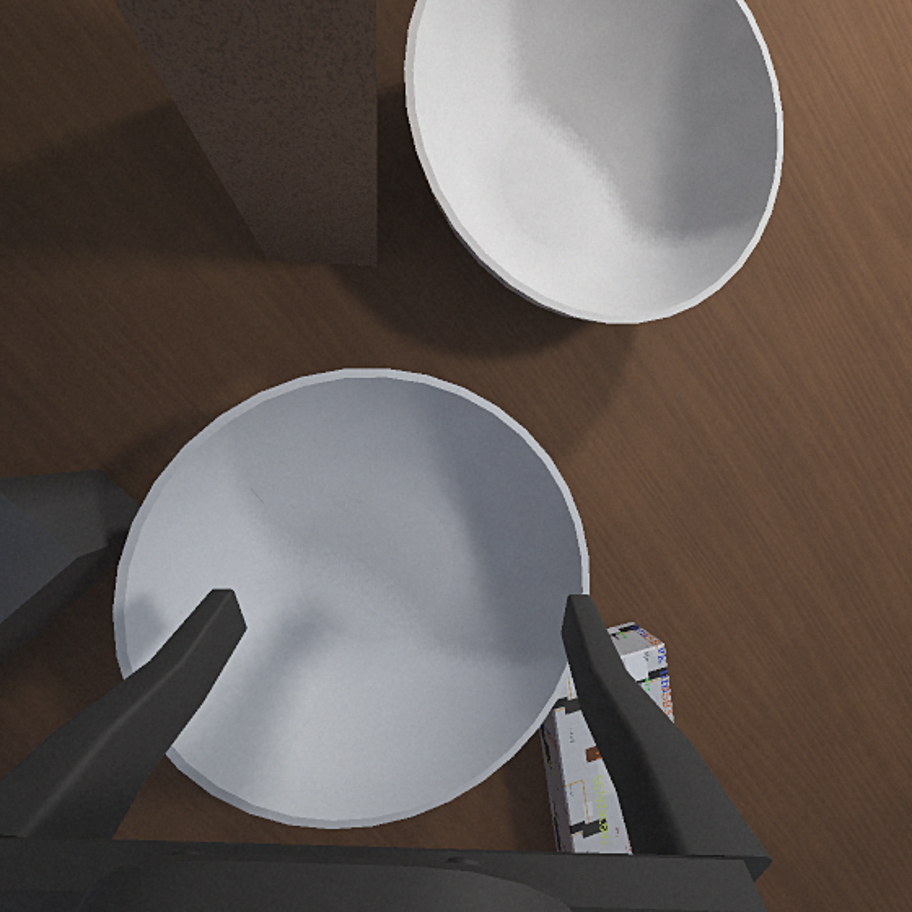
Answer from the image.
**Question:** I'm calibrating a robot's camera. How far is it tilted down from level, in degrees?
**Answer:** around 79 degrees

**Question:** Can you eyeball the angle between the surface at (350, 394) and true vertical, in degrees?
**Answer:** around 30 degrees

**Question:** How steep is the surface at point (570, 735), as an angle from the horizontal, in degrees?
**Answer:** around 0 degrees

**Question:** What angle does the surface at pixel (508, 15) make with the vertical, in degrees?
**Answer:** around 40 degrees

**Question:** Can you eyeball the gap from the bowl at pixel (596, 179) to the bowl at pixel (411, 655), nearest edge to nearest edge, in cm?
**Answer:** around 4.0 cm

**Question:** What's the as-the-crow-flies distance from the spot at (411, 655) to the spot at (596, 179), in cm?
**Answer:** around 24.2 cm

